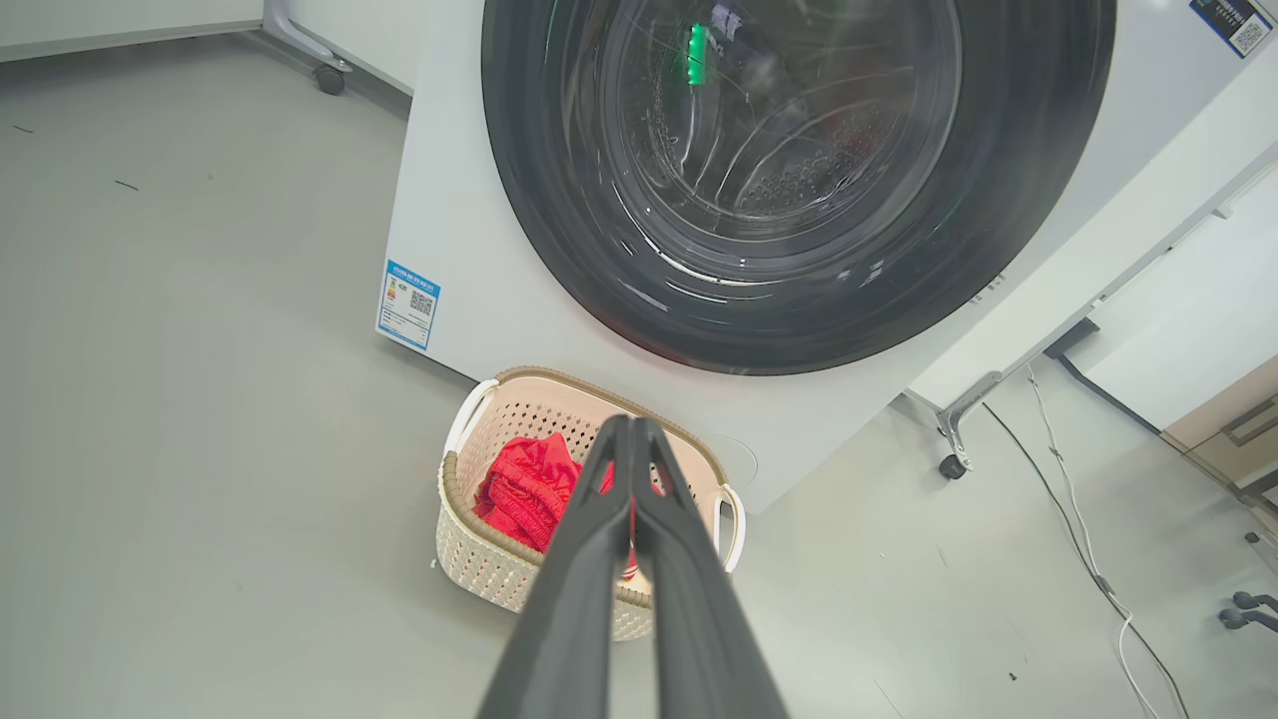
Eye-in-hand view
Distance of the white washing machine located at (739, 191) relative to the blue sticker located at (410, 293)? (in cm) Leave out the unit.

38.2

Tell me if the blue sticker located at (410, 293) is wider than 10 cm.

no

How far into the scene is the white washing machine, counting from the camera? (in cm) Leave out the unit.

48.0

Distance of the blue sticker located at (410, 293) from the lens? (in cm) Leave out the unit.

55.8

